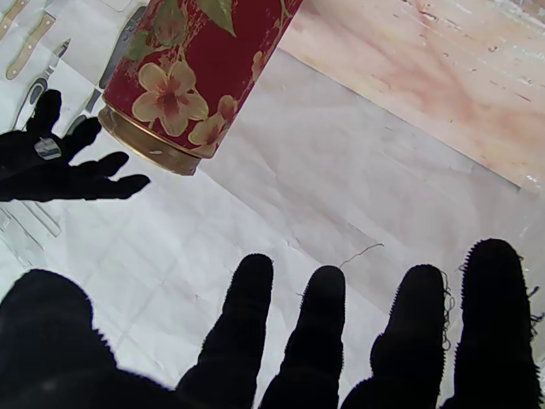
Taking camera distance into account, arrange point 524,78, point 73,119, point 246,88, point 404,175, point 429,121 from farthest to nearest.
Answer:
1. point 73,119
2. point 404,175
3. point 429,121
4. point 246,88
5. point 524,78

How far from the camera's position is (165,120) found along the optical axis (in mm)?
265

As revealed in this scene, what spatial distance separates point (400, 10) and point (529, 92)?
0.109 metres

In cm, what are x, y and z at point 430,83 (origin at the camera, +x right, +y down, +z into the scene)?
(15.5, -11.8, 34.1)

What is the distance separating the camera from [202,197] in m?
0.593

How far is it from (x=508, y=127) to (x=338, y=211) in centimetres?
25.6

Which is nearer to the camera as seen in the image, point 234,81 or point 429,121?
point 234,81

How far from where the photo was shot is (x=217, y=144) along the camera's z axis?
1.001 feet

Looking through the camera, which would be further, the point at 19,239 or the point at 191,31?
the point at 19,239

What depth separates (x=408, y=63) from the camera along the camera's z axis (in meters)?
0.331

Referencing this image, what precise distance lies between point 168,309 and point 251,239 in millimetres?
183

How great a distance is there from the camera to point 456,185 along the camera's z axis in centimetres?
49.9

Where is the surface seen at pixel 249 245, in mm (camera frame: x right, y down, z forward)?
(-35, 64, 564)

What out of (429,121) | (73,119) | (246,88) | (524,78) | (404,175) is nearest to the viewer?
(524,78)

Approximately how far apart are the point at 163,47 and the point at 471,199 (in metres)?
0.442

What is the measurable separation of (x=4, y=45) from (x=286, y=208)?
669 millimetres

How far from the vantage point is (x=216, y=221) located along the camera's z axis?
58.3 cm

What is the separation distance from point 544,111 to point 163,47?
0.282 metres

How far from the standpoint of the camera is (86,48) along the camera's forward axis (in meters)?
0.681

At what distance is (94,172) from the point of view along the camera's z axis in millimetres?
363

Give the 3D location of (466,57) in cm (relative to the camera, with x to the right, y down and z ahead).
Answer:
(14.3, -10.8, 25.6)

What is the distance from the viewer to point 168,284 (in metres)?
0.596
